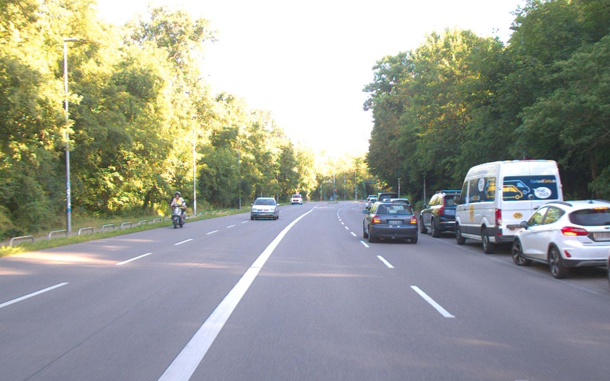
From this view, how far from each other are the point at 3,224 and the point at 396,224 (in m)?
15.2

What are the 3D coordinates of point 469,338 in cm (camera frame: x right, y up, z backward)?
(180, -154, -703)

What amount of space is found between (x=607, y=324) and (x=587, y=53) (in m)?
13.2

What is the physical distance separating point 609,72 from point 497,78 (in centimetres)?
672

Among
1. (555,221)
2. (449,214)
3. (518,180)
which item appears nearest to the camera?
(555,221)

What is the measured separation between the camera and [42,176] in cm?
2877

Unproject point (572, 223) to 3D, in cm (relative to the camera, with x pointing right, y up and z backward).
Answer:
(528, -62, -1269)

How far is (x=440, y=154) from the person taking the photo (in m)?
43.8

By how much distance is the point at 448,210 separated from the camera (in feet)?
84.0

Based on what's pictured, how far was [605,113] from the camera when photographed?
19019 millimetres

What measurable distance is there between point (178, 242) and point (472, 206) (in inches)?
373

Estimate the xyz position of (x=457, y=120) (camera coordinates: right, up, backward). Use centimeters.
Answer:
(1191, 521, -5058)

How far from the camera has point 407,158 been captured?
5711 cm

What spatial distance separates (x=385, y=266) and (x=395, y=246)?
20.3 ft

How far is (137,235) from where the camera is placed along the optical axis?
2503 centimetres

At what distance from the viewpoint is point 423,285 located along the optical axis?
11274 millimetres

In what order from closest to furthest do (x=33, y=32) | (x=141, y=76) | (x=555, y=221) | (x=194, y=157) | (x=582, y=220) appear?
1. (x=582, y=220)
2. (x=555, y=221)
3. (x=33, y=32)
4. (x=141, y=76)
5. (x=194, y=157)

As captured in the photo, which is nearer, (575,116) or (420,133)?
(575,116)

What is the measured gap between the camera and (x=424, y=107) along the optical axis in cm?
4596

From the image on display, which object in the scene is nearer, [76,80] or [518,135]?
[518,135]

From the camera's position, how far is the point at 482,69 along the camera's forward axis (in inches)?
1049

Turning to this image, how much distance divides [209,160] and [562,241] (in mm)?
62651

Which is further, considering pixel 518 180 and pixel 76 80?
pixel 76 80
